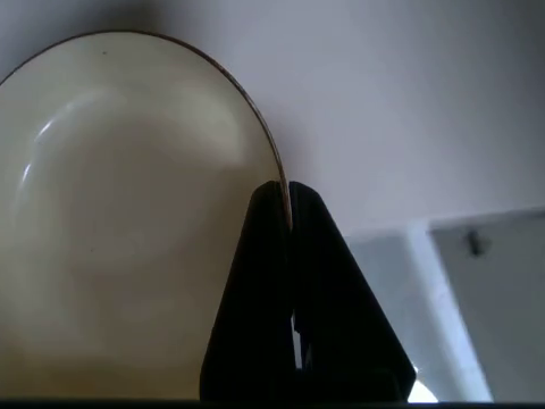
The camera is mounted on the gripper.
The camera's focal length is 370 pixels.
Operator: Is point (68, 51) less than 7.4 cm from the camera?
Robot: no
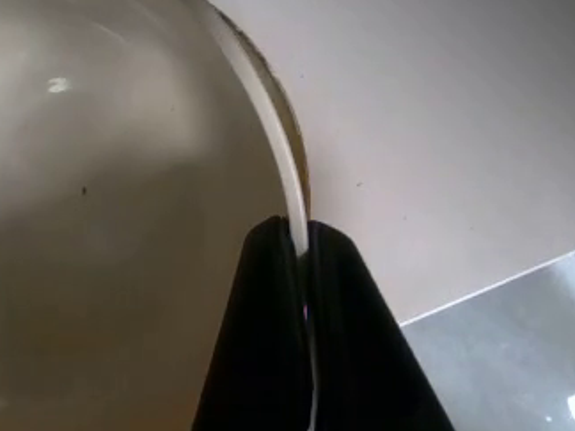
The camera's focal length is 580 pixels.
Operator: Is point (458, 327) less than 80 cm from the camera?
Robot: yes
